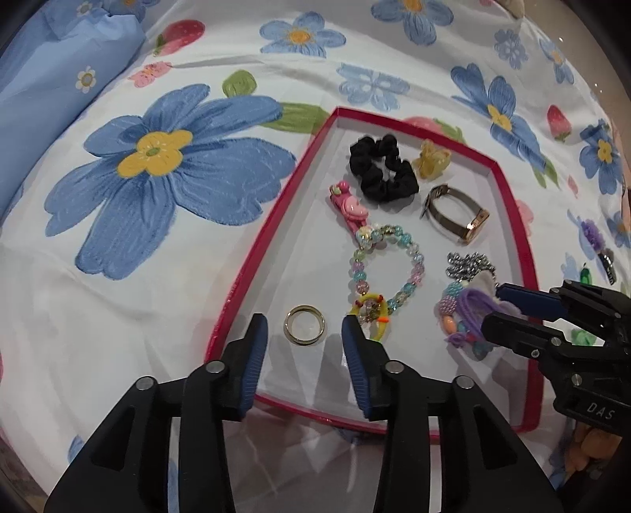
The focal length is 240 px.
Q: In terms of distance to the camera, which is greater: the surface at column 496, row 331 or the surface at column 428, row 187?
A: The surface at column 428, row 187
Q: In terms of distance to the camera, which is greater: the surface at column 101, row 330 or the surface at column 266, row 88?
A: The surface at column 266, row 88
Q: In terms of distance to the camera, which is greater: the surface at column 196, row 295 or the surface at column 504, row 235?
A: The surface at column 504, row 235
Q: What depth would a depth sensor at the camera report for the surface at column 273, row 289 in cm?
A: Around 14.6 cm
Q: Based on this photo, what's the distance between the surface at column 101, row 330 and the surface at column 273, row 289 in cm?
A: Around 11.7 cm
Q: Next, the distance between the surface at column 504, row 235 and the surface at column 496, row 331. Measure in cm.
A: Around 13.7 cm
